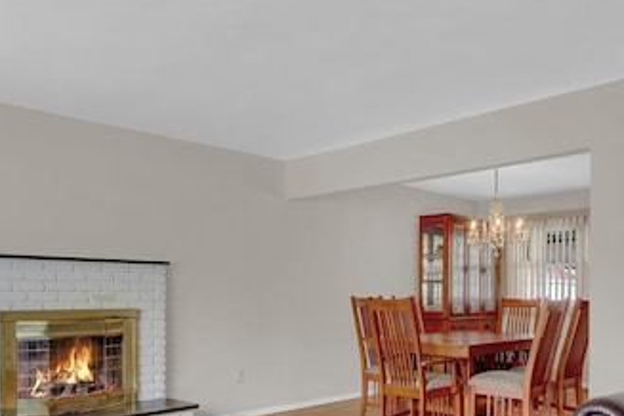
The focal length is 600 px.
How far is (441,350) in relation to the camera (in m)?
4.46

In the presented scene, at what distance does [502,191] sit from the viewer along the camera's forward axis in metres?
6.94

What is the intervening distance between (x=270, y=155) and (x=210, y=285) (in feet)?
4.17

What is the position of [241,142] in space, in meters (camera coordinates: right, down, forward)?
(-0.57, -0.50, 4.91)

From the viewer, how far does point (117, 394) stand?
13.6 feet

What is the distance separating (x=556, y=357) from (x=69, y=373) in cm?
367

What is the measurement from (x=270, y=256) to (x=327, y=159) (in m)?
0.99

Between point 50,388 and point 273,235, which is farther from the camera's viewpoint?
point 273,235

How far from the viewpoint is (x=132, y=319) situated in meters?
4.31

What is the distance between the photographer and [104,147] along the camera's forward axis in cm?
441

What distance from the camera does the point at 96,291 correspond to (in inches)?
165

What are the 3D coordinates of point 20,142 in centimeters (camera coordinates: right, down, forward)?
(-191, -41, 402)

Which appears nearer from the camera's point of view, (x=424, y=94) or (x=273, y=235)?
(x=424, y=94)

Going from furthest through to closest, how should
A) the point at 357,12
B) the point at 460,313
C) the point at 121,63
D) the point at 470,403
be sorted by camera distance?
the point at 460,313, the point at 470,403, the point at 121,63, the point at 357,12

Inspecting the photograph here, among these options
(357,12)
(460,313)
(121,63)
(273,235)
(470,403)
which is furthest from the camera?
(460,313)

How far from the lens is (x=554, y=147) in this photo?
3712mm

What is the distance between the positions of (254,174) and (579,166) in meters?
2.94

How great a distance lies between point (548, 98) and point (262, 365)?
3.12 m

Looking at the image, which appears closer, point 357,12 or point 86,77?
point 357,12

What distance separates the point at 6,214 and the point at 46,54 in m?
1.24

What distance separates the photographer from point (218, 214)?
197 inches

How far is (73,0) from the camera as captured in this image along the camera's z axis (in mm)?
2640

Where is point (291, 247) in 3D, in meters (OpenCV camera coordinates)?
(-0.19, 0.38, 5.53)
